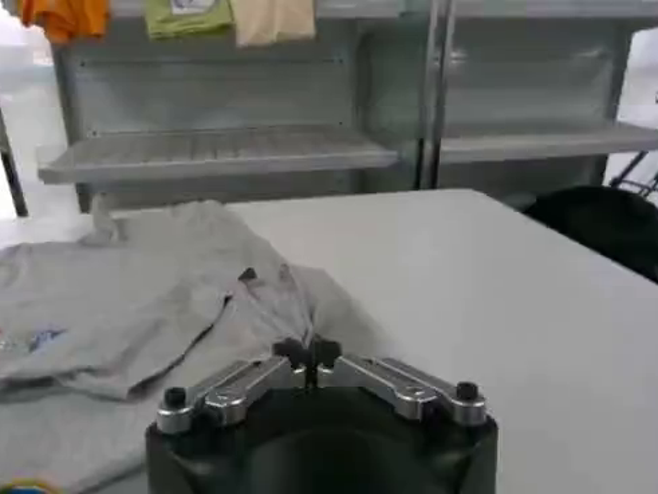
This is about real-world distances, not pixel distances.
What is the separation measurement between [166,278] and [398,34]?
103.4 centimetres

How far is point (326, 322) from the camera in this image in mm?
344

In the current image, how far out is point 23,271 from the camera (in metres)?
0.408

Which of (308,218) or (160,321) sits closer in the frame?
(160,321)

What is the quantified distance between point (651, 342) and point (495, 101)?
4.839 ft

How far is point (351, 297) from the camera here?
15.42 inches

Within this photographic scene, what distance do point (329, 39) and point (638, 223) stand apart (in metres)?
1.058

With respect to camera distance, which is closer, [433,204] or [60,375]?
[60,375]

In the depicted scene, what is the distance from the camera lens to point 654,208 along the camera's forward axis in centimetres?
132.4

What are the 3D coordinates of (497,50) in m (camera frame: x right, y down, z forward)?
(0.575, -0.671, 1.572)

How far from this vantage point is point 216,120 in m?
1.441

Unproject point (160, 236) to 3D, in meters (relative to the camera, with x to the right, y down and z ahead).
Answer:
(-0.194, -0.011, 0.497)

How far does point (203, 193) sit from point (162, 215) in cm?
96.5

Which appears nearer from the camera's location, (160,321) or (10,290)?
(160,321)

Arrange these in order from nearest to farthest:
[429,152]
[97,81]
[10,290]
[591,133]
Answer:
[10,290], [429,152], [97,81], [591,133]

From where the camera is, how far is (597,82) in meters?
1.714

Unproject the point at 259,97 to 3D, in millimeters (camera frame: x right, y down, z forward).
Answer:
(-231, -488, 1447)

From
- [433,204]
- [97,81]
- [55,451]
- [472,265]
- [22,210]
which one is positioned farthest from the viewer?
[97,81]

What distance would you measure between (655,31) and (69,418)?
217.0 centimetres

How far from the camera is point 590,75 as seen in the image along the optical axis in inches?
66.87

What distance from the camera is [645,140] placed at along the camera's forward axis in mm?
1467

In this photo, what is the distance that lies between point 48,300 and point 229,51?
3.942 ft

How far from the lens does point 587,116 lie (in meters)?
1.761
